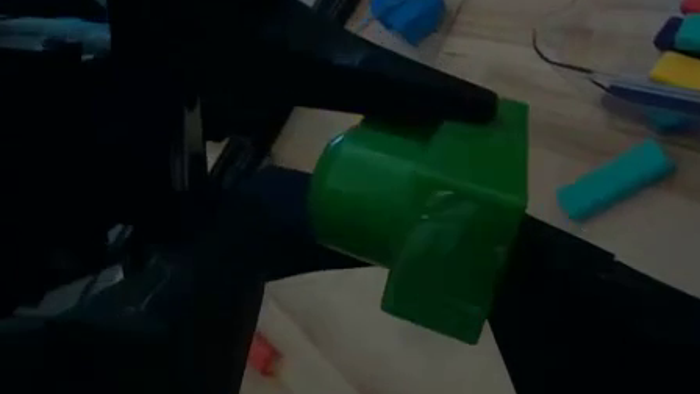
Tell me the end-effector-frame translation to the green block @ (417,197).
About 7 mm right, 11 mm up and 14 mm back.
